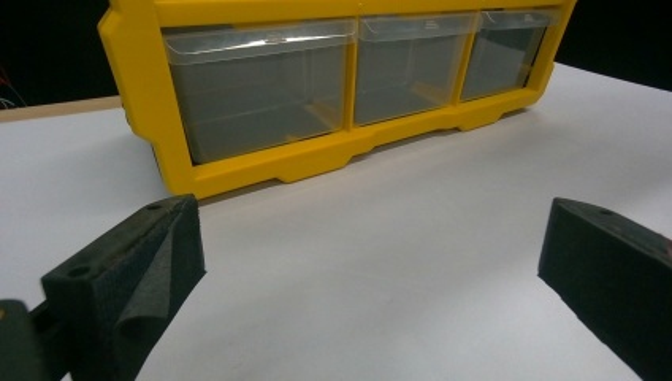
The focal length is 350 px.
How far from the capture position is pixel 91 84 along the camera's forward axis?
96.7 cm

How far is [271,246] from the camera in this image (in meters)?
0.200

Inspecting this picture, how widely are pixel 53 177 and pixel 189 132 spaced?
126 millimetres

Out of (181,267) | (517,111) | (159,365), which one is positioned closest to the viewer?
(181,267)

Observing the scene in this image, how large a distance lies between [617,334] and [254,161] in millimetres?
203

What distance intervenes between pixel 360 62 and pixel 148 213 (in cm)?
20.3

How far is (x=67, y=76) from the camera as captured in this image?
0.966 m

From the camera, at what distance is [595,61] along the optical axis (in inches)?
40.46

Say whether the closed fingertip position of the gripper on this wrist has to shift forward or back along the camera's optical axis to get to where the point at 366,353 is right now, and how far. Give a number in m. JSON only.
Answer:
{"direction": "forward", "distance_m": 0.035}

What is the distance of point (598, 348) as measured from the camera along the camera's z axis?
6.05 inches

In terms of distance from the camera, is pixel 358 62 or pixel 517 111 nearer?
pixel 358 62

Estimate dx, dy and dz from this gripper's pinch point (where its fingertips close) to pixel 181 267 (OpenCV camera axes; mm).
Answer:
(-46, 11, -32)

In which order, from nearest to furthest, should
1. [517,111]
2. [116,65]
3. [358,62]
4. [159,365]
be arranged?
[159,365], [116,65], [358,62], [517,111]

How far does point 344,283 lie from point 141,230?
125 millimetres

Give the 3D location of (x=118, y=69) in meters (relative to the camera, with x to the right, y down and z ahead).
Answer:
(-0.104, -0.058, 0.163)

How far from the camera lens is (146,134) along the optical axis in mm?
185

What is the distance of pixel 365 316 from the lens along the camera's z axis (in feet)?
0.536

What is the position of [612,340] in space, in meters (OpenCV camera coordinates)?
(0.058, 0.031, 0.072)

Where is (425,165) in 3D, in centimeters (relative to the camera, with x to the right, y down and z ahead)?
(7.4, -2.1, 28.4)

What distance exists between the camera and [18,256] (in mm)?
187

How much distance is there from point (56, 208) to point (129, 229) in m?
0.204

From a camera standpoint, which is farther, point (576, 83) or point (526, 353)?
point (576, 83)

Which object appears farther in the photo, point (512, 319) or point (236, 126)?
point (236, 126)

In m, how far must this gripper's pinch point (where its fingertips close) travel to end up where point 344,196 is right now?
0.132

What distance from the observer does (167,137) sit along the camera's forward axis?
0.628ft

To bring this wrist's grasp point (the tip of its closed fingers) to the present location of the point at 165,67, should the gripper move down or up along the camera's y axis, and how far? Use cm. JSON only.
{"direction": "up", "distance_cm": 7.0}

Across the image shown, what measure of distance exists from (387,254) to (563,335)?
9.1 centimetres
